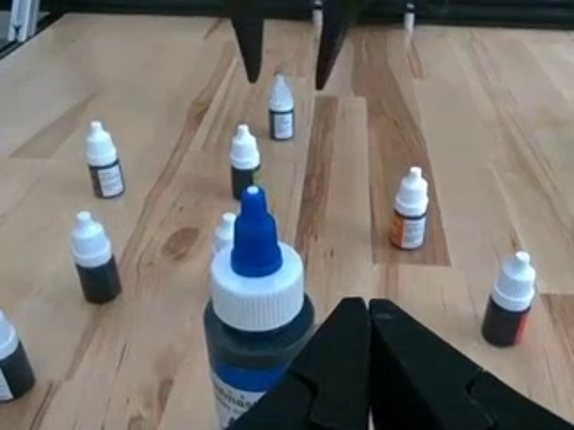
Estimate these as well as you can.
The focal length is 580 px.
depth of the point at (2, 59)
I need it in meters. Roughly is fine. Answer in JSON.
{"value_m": 0.59}
How far into the scene is the blue-capped bottle seen at (255, 301), counting from the camera? I need it in meters. Roughly is fine. Answer in JSON.
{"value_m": 0.16}
distance camera the point at (205, 207)
I need it in meters. Roughly is fine. Answer in JSON.
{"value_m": 0.37}
Say which is nearer to the lens: the point at (422, 349) or the point at (573, 393). Answer in JSON.
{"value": "point at (422, 349)"}
Depth to the point at (349, 43), please. I need it in meters. Roughly is fine. Answer in JSON.
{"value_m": 0.63}
How far away does the point at (525, 192) sit from the point where this was shot? I need it in meters. Roughly is fine. Answer in JSON.
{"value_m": 0.38}
